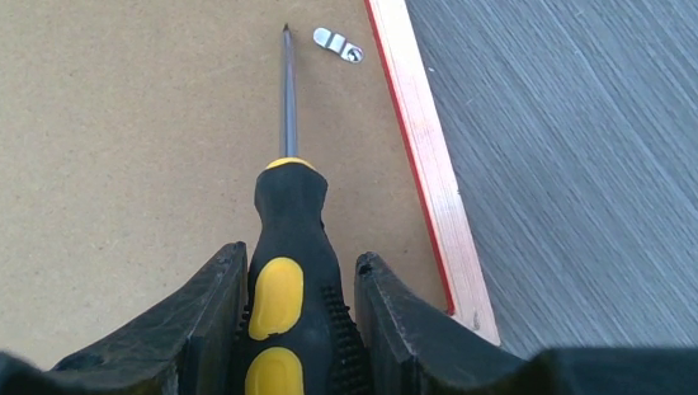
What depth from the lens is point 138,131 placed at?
8.75 inches

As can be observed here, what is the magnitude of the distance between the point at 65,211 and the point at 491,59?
0.652 ft

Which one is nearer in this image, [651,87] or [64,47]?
[64,47]

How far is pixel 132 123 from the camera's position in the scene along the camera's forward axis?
0.730 ft

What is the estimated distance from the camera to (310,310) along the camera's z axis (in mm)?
116

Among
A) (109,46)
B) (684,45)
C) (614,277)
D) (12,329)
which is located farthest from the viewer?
(684,45)

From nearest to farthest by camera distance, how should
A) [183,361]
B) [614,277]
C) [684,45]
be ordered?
[183,361], [614,277], [684,45]

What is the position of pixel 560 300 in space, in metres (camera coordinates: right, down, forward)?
(0.091, 0.045, 0.245)

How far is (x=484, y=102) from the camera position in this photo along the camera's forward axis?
255 mm

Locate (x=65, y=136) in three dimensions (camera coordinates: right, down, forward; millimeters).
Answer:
(-117, -25, 218)

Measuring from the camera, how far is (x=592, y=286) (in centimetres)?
24.8

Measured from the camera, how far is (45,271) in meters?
0.210

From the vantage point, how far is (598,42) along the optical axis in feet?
0.878

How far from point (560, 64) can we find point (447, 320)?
0.203 metres

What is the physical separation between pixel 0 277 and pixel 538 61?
0.252 m

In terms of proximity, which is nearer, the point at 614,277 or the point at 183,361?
the point at 183,361

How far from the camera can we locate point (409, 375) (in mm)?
72

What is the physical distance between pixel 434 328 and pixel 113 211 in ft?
0.546

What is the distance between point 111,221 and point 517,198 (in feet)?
0.572

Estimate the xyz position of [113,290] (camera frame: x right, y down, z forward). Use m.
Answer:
(-0.094, 0.037, 0.212)

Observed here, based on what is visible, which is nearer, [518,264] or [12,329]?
[12,329]

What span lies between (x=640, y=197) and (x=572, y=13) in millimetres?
92

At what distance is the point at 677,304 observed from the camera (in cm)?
25.1
